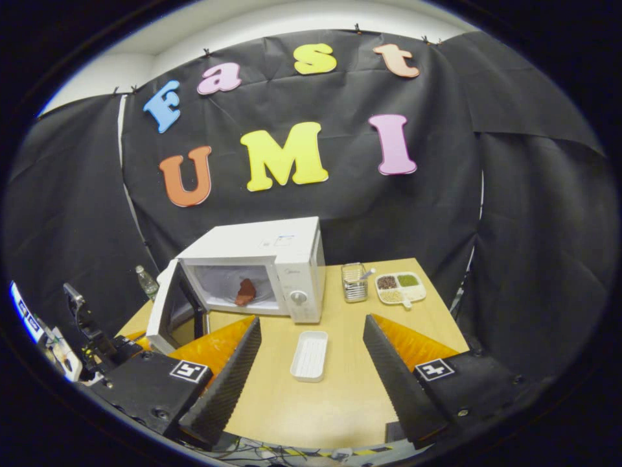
<question>How much farther into the scene does the empty white tray at x=308, y=355 lie than the wooden desk at x=341, y=390? Answer in millimeters. Format: JSON</question>
<answer>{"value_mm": 96}</answer>
<question>How much farther into the scene does the metal holder at x=354, y=281 lie than the microwave at x=268, y=265? Answer in millimeters. Format: JSON</question>
<answer>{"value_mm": 115}</answer>
<question>How much farther into the scene does the spot at x=467, y=214 lie than the spot at x=212, y=320? Answer in millimeters. Format: JSON</question>
<answer>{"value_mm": 215}</answer>
<question>Give the depth of the spot at x=433, y=185 relative to the camera. Answer in millimeters. Format: JSON</question>
<answer>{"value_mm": 776}</answer>
<question>Depth to the spot at x=395, y=168, please. Answer in millimeters. Format: JSON</question>
<answer>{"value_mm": 774}</answer>
<question>So how far away from us is the spot at x=154, y=181 in this picture? Answer in millimeters. Format: JSON</question>
<answer>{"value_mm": 843}</answer>
